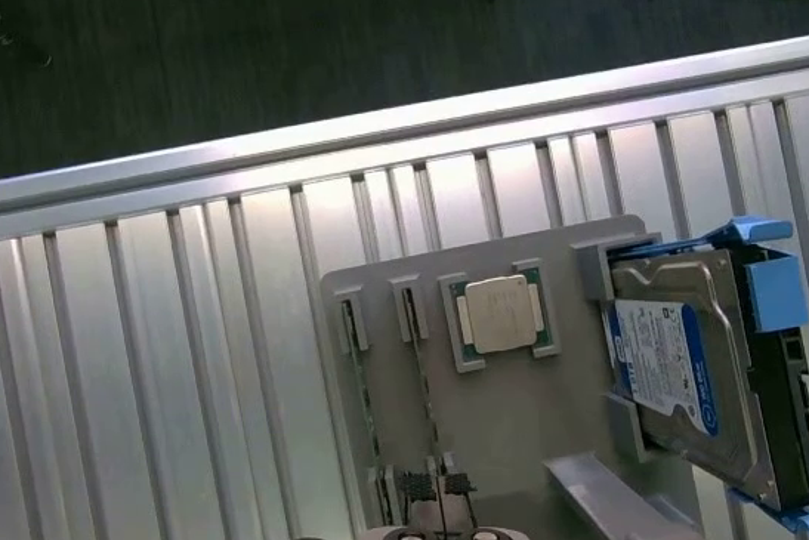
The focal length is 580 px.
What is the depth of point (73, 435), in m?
0.363
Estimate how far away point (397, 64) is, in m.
1.229
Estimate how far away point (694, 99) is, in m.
0.378
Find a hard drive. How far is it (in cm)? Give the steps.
Pixel: (715, 379)
Edges: (688, 252), (735, 487)
Apparent size = sqrt((735 - 688)**2 + (487 - 252)**2) = 240 px
Actual size ~ 10.0 cm
Depth = focal length * actual size / apparent size = 580 * 10.0 / 240 = 24.2 cm
